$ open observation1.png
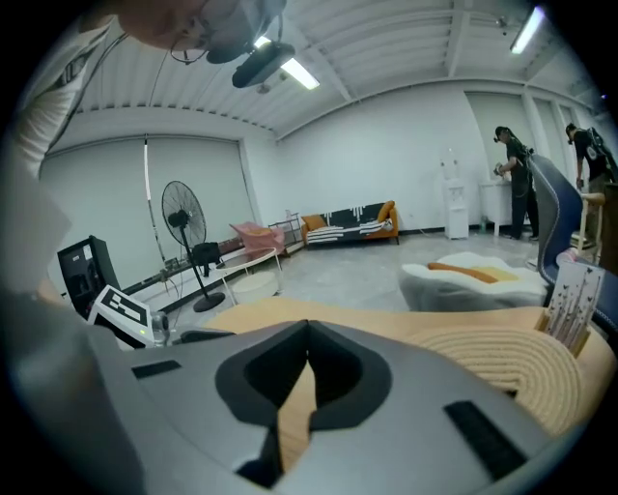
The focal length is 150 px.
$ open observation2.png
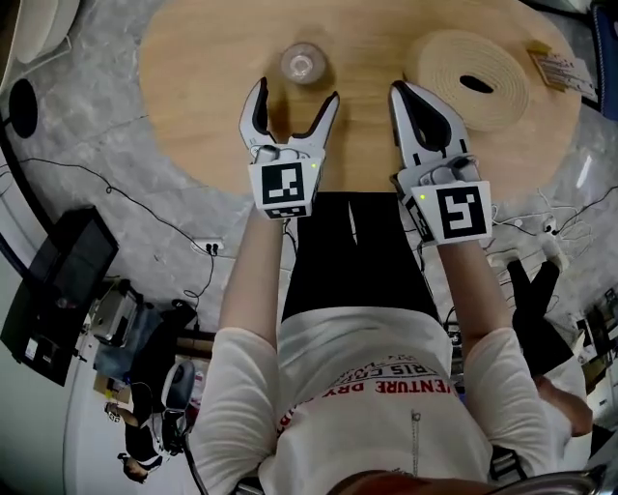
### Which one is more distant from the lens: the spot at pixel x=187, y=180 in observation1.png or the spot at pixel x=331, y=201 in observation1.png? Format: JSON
{"value": "spot at pixel x=331, y=201 in observation1.png"}

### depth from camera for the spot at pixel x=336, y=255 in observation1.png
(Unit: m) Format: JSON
{"value_m": 2.33}

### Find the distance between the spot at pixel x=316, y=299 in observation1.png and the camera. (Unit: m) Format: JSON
{"value_m": 1.24}

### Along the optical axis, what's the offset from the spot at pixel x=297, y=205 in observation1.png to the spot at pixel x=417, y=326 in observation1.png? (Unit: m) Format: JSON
{"value_m": -3.22}

